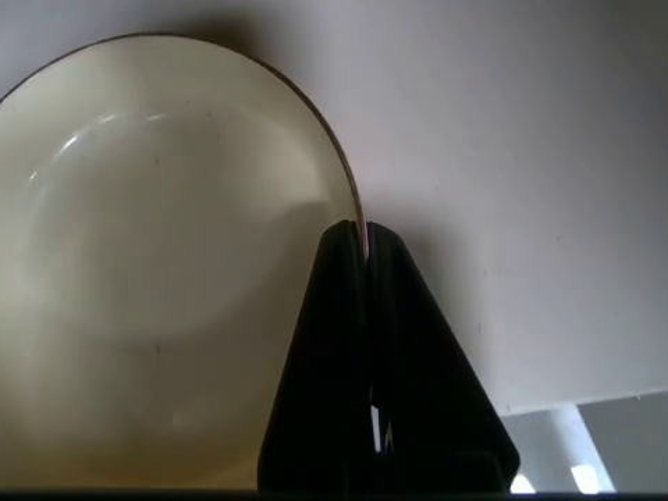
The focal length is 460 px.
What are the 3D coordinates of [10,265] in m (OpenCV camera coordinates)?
(-0.132, 0.006, 0.183)

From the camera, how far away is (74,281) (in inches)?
7.11

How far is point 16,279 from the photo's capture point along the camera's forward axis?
18.3cm

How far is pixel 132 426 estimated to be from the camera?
0.552 feet

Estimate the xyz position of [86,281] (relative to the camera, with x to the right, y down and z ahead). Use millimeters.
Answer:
(-99, 13, 180)

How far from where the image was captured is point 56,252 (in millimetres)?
182

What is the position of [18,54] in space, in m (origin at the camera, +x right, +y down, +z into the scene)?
(-0.145, -0.090, 0.206)

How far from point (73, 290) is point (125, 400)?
0.161ft

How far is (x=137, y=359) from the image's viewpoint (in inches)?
6.93

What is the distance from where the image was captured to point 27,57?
0.20 m

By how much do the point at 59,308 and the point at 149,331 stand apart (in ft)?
0.13

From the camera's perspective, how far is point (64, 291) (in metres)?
0.18

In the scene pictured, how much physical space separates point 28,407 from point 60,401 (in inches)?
0.42

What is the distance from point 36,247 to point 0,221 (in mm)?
16

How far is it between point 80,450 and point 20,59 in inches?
6.83

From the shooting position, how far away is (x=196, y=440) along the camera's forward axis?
0.16 m

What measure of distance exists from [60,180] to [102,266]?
0.04 meters

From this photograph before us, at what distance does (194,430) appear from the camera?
0.537ft
